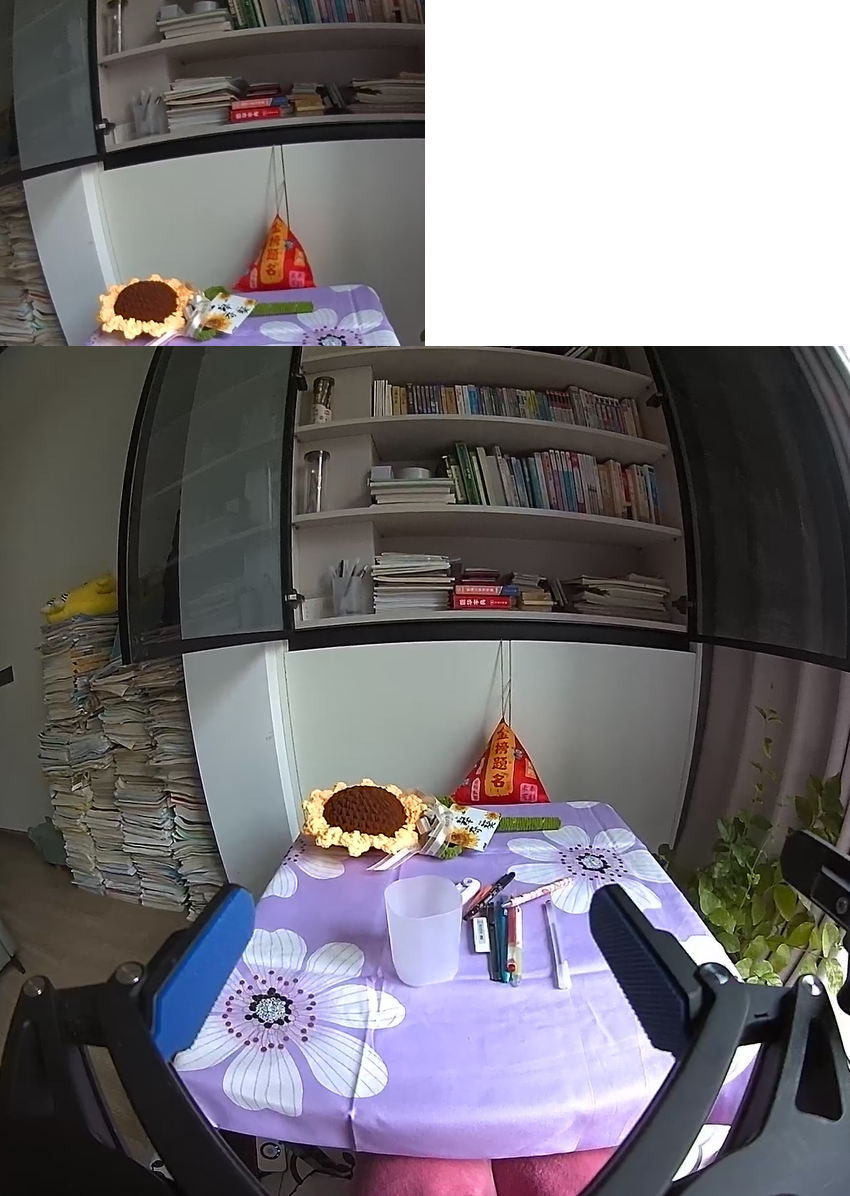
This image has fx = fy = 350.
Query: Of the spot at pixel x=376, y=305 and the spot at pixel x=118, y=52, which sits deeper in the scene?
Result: spot at pixel x=118, y=52
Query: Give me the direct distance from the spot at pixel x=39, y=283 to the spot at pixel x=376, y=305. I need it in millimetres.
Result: 1092
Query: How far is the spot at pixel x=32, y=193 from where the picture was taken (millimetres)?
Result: 977
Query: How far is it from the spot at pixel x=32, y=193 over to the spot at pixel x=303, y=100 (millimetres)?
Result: 831
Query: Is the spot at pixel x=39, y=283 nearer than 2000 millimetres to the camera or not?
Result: yes
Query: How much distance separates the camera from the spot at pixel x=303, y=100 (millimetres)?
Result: 960
